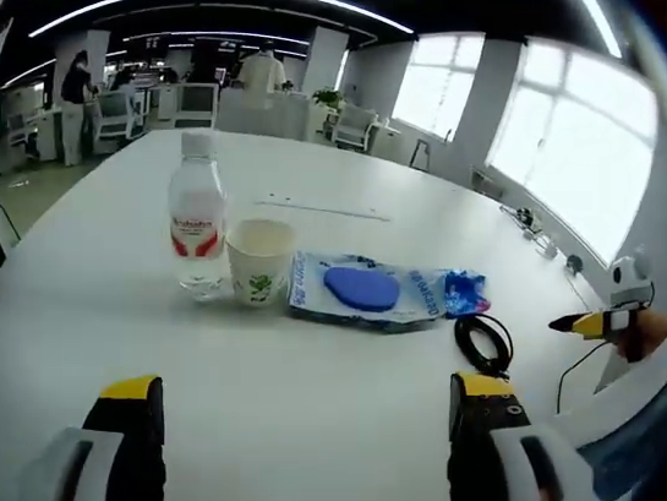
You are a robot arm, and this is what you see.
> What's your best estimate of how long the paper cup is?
About 9.1 cm, I think.
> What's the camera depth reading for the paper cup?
That's 25.2 cm.
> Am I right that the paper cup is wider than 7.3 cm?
No.
